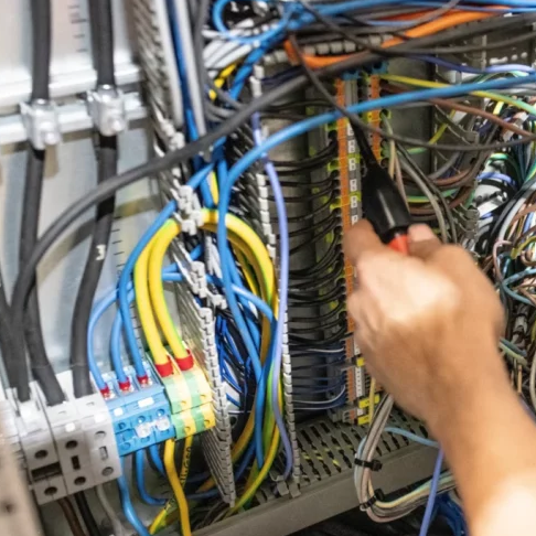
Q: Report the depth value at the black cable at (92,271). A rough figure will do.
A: 109 cm
